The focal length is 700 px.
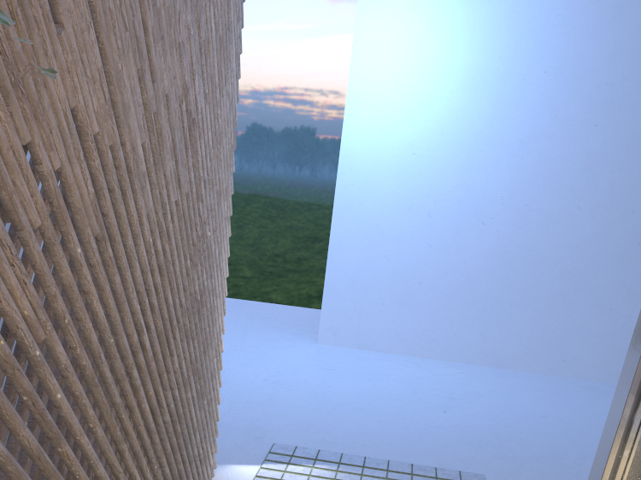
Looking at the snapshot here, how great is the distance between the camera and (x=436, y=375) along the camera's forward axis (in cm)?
789

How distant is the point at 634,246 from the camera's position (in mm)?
8381

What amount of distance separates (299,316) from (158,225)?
26.8ft

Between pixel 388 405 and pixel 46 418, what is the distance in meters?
5.32

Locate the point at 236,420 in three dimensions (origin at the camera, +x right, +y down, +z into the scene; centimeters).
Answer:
(-67, 138, 558)

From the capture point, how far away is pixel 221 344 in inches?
171

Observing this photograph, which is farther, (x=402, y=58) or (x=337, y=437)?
(x=402, y=58)

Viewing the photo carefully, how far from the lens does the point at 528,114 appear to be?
846 cm

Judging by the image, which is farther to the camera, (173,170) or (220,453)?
(220,453)

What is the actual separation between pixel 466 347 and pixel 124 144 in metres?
7.10

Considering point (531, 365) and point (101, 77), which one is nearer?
point (101, 77)

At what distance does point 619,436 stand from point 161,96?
6.07 ft

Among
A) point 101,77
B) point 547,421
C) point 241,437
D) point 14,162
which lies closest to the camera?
point 14,162

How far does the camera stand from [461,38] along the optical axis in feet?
27.9

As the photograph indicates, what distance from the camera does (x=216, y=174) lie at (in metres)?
3.70

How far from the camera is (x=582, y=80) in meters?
8.39

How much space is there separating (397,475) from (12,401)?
12.3 feet

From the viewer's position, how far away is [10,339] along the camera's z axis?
1423 mm

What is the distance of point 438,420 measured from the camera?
620 centimetres

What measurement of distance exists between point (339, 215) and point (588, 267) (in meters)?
2.83

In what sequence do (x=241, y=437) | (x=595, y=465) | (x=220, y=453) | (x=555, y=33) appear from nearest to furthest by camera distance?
1. (x=595, y=465)
2. (x=220, y=453)
3. (x=241, y=437)
4. (x=555, y=33)

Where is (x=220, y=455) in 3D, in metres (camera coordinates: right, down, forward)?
(-0.70, 1.43, 4.76)

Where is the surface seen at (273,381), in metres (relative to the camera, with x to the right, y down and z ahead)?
(-0.45, 1.31, 6.91)
